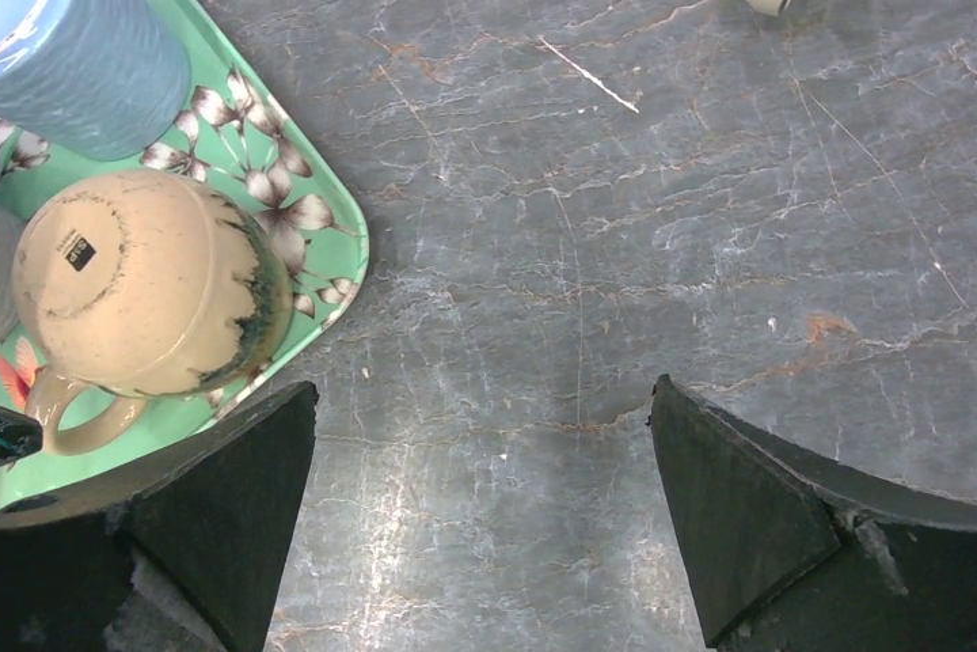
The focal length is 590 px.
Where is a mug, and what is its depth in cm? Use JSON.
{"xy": [154, 281], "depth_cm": 22.0}
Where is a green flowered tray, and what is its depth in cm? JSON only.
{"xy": [234, 146], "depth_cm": 32.8}
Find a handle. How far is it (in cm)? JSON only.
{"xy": [53, 393], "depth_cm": 26.8}
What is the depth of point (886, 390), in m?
0.245
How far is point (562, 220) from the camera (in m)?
0.286
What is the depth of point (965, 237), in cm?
25.0
